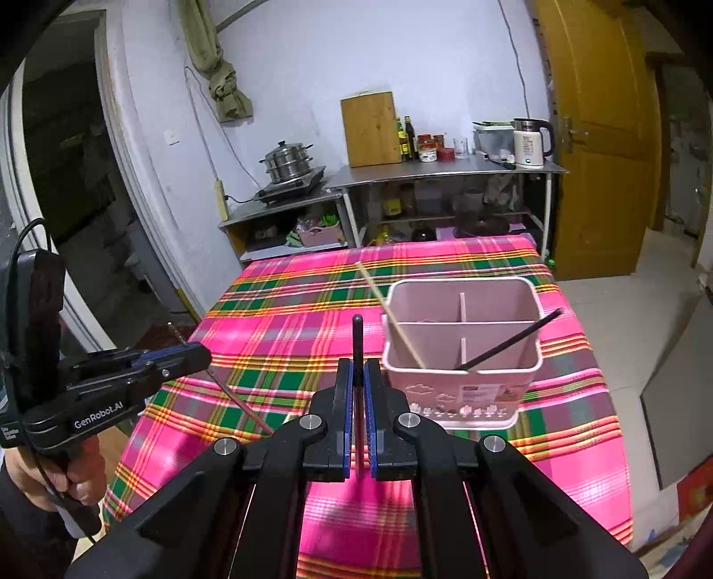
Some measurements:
> Can you tell me which is farther away, the wooden chopstick @ (391, 314) or the black chopstick @ (513, 341)?
the wooden chopstick
> Find the distance between the spot at pixel (334, 196) and the camera. No need to be exact.
approx. 1229 millimetres
> The spot at pixel (472, 259) vs the pink utensil holder @ (464, 352): is the first one farther from the camera? Return a boolean.
true
> Checking: how far is the spot at pixel (166, 344) from my camera right now? No need to be exact.
approx. 1685 millimetres
